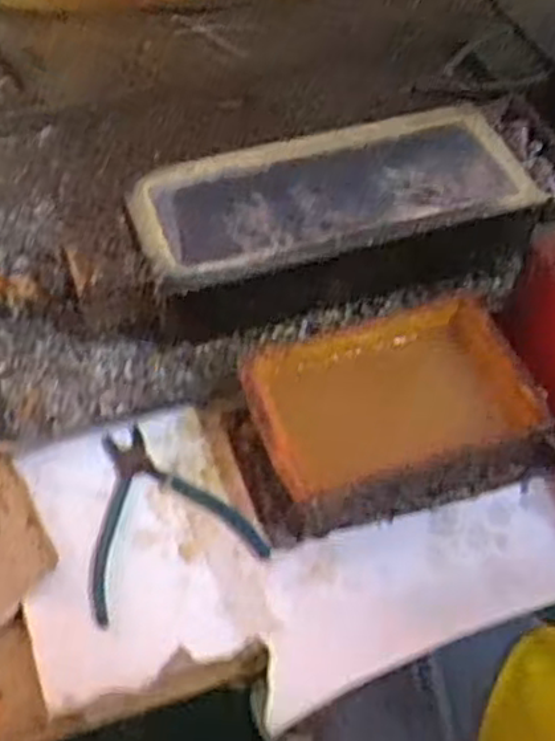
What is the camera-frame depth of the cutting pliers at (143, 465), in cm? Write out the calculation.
Edge pixels: (105, 435), (105, 629)
True size across the line of sight ≈ 14.2 cm
Size in the image = 629 - 435 = 194 px
Focal length ≈ 870 px
Depth = focal length · true size / size in the image = 870 · 14.2 / 194 = 63.7 cm
